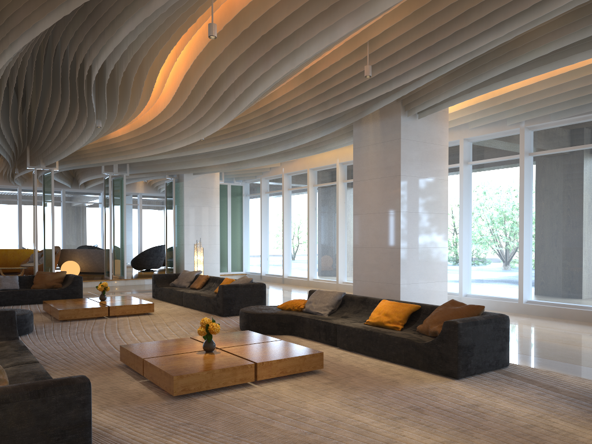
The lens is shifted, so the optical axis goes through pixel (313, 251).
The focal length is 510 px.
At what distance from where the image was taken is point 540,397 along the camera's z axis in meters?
4.47

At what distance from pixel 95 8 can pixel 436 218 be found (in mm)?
6295

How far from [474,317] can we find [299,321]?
269cm

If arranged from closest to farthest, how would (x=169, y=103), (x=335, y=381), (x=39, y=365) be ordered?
(x=39, y=365) → (x=335, y=381) → (x=169, y=103)

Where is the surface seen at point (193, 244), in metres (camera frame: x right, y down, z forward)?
(-3.92, -0.24, 16.72)

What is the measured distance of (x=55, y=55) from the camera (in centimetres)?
997

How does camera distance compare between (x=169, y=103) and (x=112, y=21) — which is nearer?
(x=112, y=21)

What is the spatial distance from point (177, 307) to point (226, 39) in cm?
574

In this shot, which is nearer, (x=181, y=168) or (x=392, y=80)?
(x=392, y=80)

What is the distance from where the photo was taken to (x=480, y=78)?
6884 mm

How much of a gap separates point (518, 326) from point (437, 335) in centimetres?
333

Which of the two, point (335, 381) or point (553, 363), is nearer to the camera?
point (335, 381)

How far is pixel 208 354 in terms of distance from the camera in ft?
17.0

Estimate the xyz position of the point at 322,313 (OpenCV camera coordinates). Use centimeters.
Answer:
(13, 88, 727)

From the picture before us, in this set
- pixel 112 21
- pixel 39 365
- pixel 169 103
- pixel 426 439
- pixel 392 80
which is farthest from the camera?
pixel 169 103

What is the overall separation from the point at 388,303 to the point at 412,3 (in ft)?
11.5

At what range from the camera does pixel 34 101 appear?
11221 millimetres

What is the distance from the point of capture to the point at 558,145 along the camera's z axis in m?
9.26

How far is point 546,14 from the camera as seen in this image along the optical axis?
195 inches

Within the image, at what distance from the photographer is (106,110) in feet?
30.1

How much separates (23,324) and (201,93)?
4.51m

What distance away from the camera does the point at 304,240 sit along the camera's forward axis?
15705 millimetres

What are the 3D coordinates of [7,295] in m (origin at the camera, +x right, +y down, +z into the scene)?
(-6.35, 0.90, 10.65)
